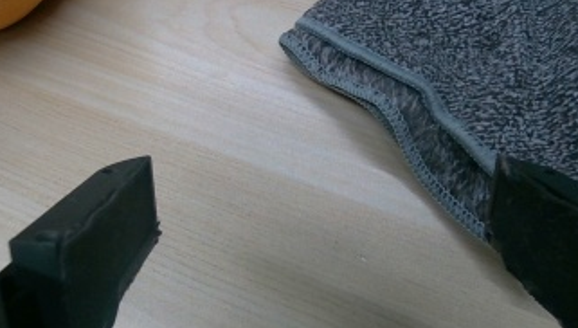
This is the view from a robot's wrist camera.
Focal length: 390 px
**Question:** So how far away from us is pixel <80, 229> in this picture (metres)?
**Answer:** Approx. 0.063 m

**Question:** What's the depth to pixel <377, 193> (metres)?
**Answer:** Approx. 0.144 m

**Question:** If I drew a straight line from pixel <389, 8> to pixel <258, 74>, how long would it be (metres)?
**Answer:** Approx. 0.061 m

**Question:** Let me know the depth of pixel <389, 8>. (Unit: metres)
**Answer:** Approx. 0.155 m

